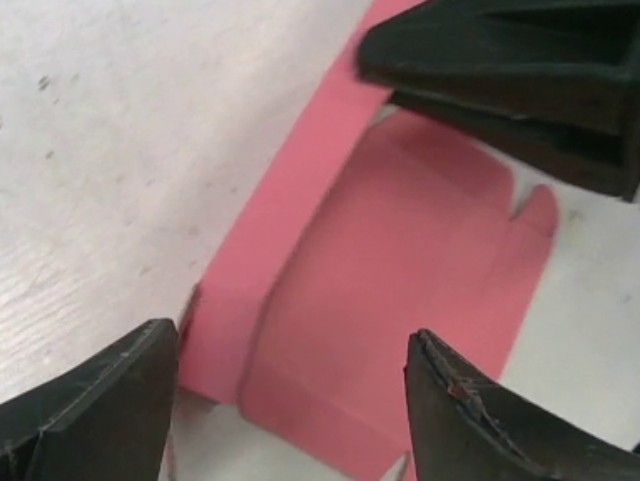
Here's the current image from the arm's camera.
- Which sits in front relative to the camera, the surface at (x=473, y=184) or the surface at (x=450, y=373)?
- the surface at (x=450, y=373)
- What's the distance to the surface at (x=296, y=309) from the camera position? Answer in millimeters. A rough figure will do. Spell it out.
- two hundred sixty-three millimetres
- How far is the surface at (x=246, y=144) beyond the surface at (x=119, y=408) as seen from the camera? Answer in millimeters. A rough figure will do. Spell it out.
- one hundred sixty-six millimetres
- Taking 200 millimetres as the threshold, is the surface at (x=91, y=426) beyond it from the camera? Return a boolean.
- false
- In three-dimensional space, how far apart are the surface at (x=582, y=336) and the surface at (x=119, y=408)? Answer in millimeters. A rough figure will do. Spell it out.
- two hundred fifty-nine millimetres
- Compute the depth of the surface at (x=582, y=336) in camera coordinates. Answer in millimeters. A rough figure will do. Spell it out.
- three hundred twelve millimetres
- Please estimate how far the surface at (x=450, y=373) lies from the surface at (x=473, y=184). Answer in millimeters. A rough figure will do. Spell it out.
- two hundred eight millimetres
